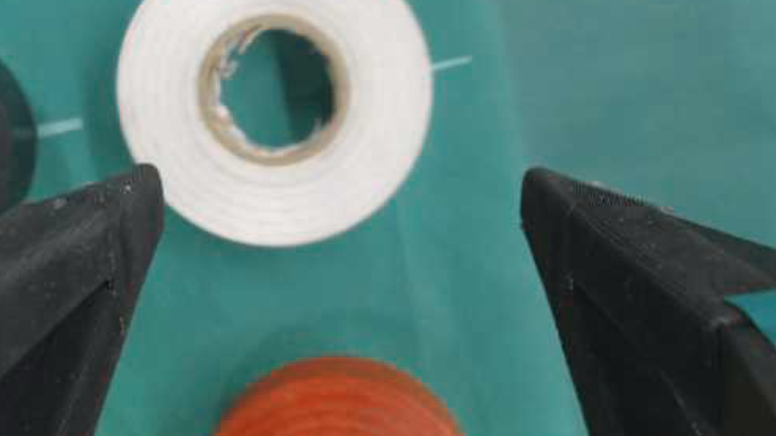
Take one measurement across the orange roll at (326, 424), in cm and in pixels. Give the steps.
Physical span ≈ 6.1 cm
Opposite edges: (219, 424), (457, 424)
Apparent span = 457 - 219 = 238 px
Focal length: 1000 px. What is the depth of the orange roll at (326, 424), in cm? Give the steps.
Distance from the camera = focal length · physical span / apparent span = 1000 · 6.1 / 238 = 25.6 cm
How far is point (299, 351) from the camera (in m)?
0.274
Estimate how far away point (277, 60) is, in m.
0.266
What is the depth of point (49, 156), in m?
0.271
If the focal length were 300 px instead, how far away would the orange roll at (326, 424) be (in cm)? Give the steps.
Distance from the camera = focal length · physical span / apparent span = 300 · 6.1 / 238 = 7.7 cm
